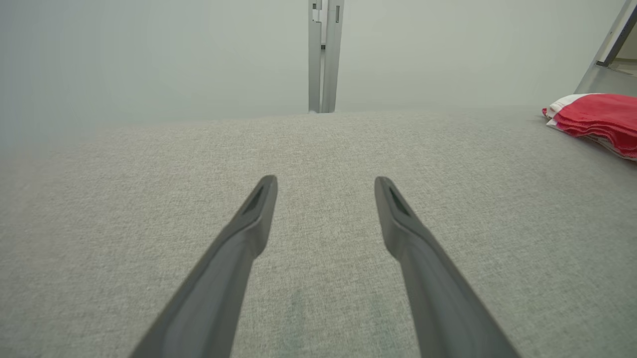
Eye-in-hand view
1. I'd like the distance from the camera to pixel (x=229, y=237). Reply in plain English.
The camera is separated from pixel (x=229, y=237) by 72 millimetres.
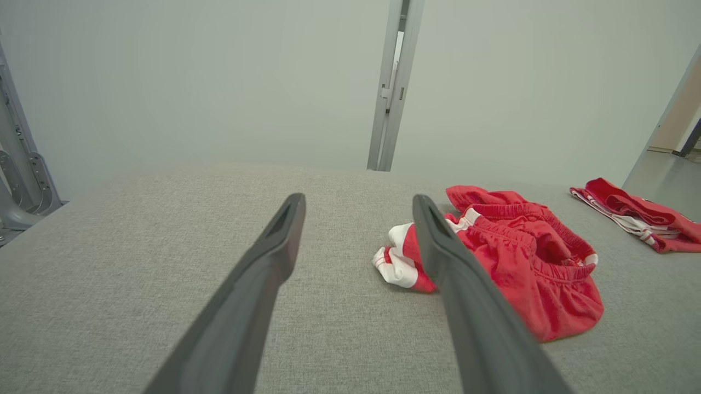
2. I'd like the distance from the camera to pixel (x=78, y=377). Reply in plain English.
The camera is separated from pixel (x=78, y=377) by 170 millimetres.
